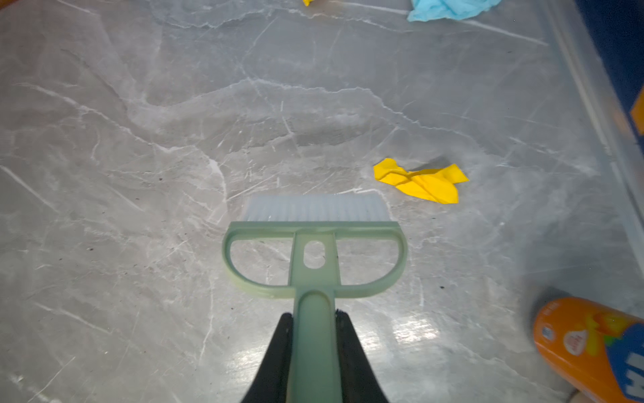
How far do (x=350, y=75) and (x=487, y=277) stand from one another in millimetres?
240

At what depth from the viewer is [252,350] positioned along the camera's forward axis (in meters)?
0.249

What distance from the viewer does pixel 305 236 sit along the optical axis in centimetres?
12.2

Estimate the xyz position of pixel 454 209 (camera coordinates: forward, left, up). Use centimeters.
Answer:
(22.7, -14.2, -1.3)

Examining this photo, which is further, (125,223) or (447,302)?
(125,223)

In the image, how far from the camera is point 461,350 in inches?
8.56

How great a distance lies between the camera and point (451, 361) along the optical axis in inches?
8.58

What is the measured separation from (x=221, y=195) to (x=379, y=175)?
0.599 ft

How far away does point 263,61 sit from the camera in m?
0.272

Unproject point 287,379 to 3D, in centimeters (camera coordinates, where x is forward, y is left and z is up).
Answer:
(6.2, 0.7, -4.8)

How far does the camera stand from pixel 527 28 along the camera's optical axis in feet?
0.752

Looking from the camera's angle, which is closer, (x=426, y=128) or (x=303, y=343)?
(x=303, y=343)

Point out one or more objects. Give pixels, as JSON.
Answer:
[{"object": "brush", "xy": [314, 258]}]

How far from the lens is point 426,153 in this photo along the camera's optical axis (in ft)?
0.773

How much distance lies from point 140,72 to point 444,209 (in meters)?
0.405

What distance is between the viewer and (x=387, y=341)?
22.8cm

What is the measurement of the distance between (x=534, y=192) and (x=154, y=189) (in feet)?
1.371
